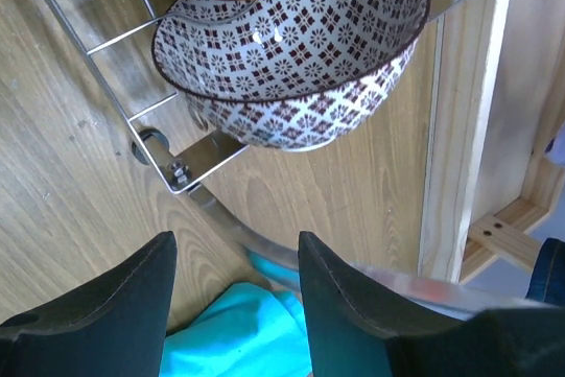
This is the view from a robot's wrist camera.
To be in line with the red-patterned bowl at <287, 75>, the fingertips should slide 1.0in right.
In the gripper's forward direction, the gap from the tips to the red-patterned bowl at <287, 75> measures 3.7in.
